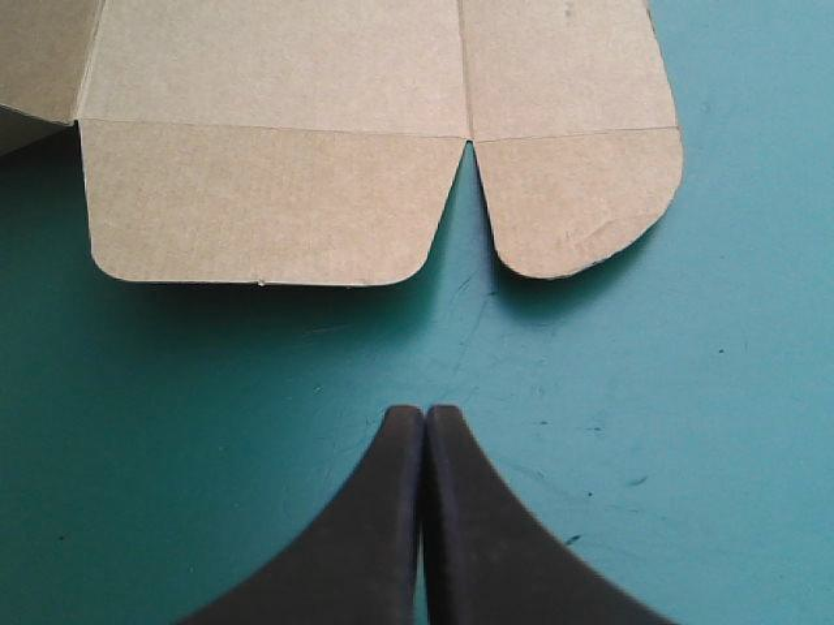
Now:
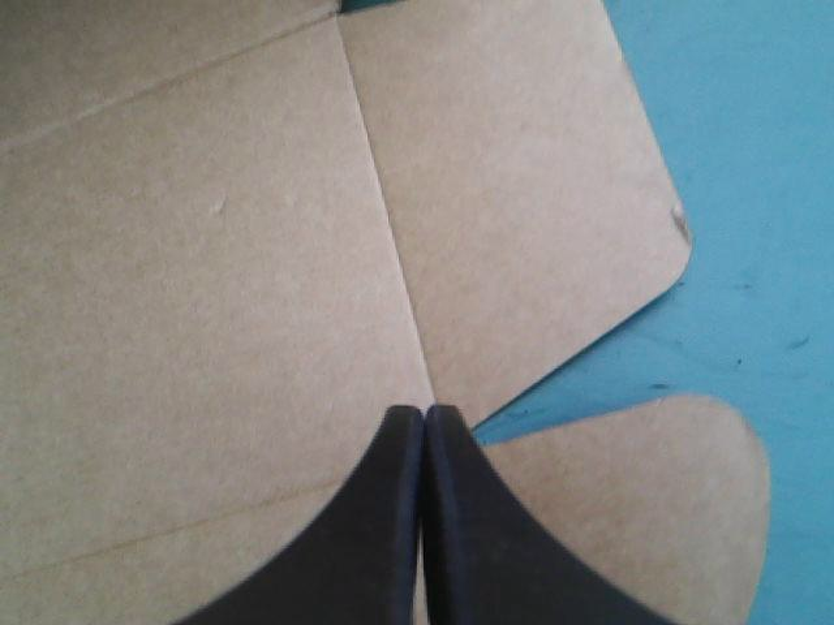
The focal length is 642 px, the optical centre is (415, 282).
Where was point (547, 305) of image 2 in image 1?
hidden
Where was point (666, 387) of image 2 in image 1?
hidden
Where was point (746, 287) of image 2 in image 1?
[596, 429]
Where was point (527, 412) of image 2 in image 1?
hidden
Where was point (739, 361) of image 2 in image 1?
[589, 494]
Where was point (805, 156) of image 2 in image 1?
[645, 326]
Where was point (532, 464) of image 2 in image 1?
hidden
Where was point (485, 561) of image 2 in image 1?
on the gripper
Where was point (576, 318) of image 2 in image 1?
hidden
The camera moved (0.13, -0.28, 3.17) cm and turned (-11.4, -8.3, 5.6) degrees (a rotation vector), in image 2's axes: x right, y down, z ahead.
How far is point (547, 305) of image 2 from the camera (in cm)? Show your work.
In image 1: hidden, so can't triangulate
Estimated depth ~ 22.7 cm
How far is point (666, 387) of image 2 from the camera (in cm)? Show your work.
In image 1: hidden, so can't triangulate
Estimated depth ~ 21.1 cm
